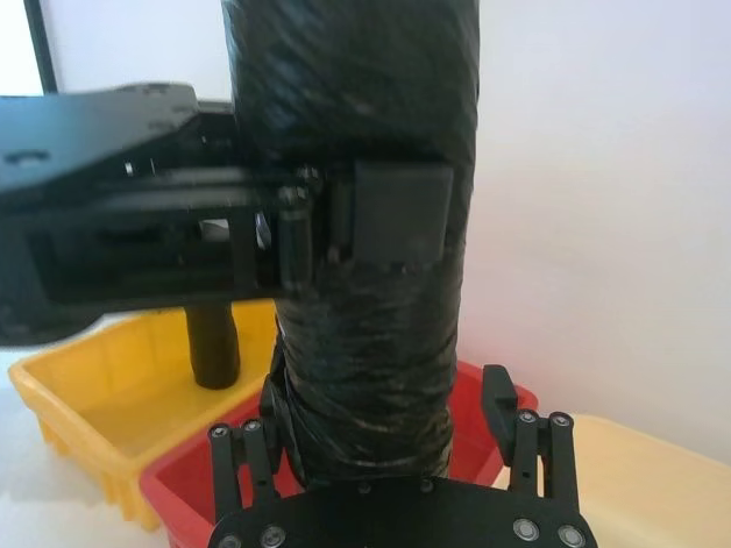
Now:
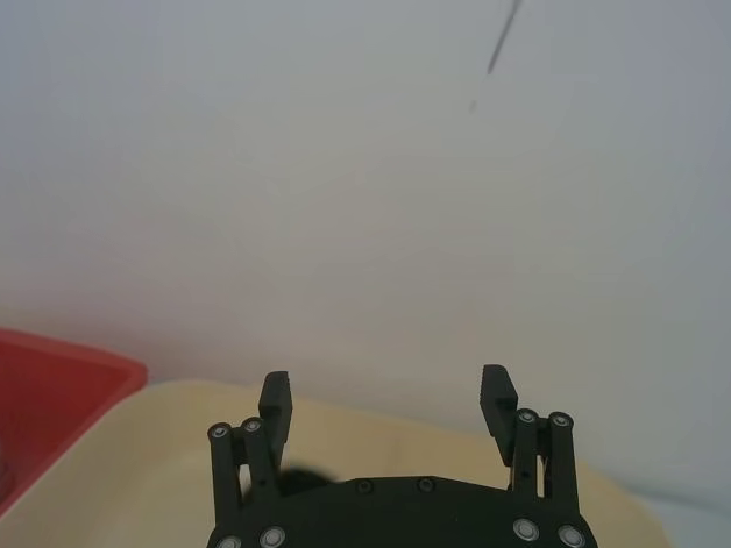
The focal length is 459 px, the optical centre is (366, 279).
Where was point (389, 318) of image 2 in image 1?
out of view
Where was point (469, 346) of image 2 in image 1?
out of view
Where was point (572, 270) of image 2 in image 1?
out of view
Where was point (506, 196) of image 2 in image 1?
out of view
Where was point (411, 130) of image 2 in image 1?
out of view
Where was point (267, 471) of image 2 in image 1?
on the gripper
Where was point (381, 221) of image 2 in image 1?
out of view
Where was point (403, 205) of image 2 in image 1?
out of view
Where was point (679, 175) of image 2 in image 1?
out of view
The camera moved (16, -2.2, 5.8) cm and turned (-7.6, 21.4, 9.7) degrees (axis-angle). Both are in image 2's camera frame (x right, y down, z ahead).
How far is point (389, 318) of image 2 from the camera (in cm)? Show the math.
Same point in image 1: out of view, so can't triangulate
Depth by eye ≈ 34.3 cm
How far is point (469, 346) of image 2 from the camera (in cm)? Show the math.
Same point in image 1: out of view, so can't triangulate
Depth by eye ≈ 33.3 cm
